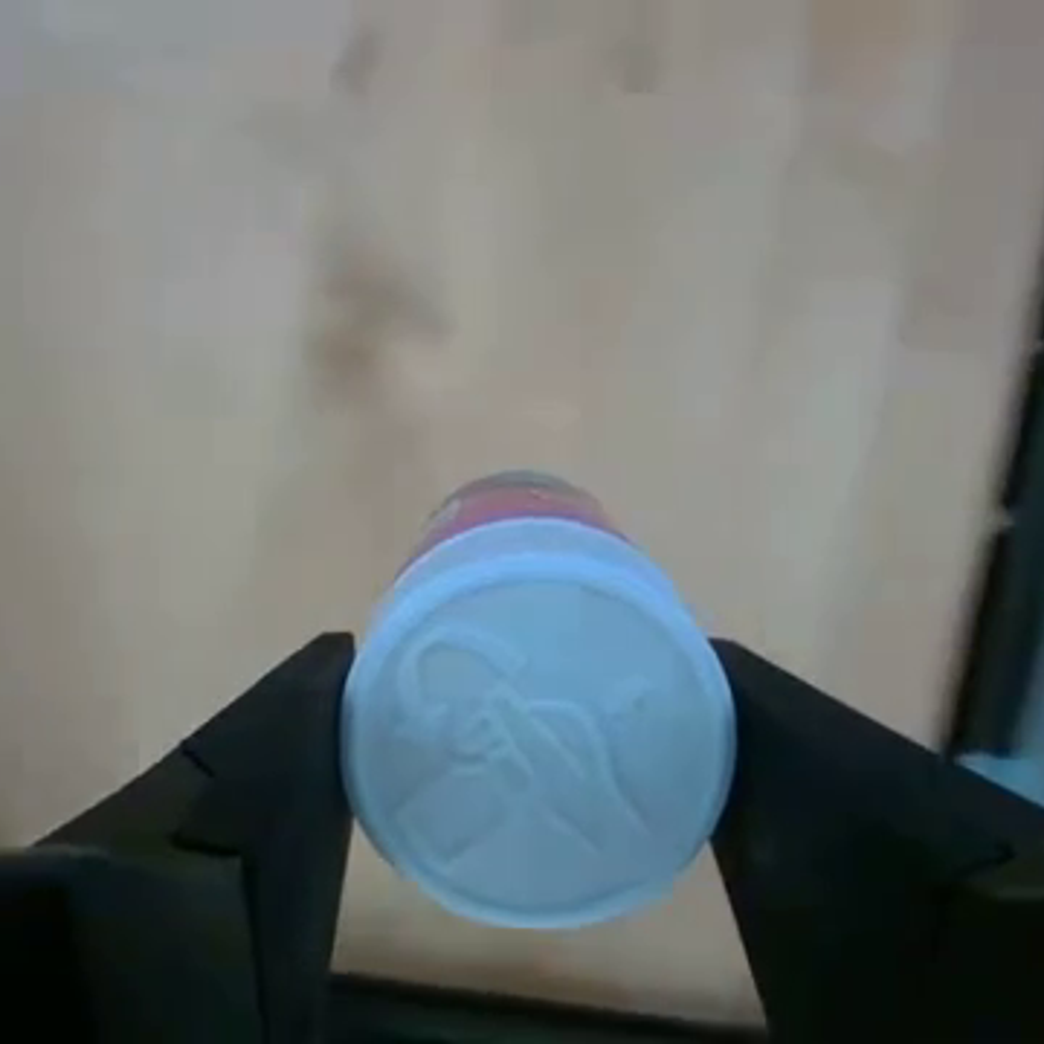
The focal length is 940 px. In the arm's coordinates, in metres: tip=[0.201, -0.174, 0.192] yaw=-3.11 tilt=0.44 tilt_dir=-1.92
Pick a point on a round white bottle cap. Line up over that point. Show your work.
Round white bottle cap: at (540, 723)
Spot straight below the gripper: (534, 693)
Error right in the image ≈ -0.004 m
Error up in the image ≈ -0.001 m
Image right, in the arm's axes = (cos(yaw), sin(yaw)) = (cos(-3.11), sin(-3.11)) = (-1.000, -0.032)
Image up, in the arm's axes = (-sin(yaw), cos(yaw)) = (0.032, -1.000)
Move = error right × image right + error up × image up = -0.004 × (-1.000, -0.032) + (-0.001) × (0.032, -1.000) = (0.004, 0.001) m
Goal = tip + move = (0.201, -0.174) + (0.004, 0.001) = (0.205, -0.173) m
Distance to move = √(0.004² + 0.001²) = 0.004 m
Lined up before moving (within 0.02 m)? 0.004 < 0.02, so yes
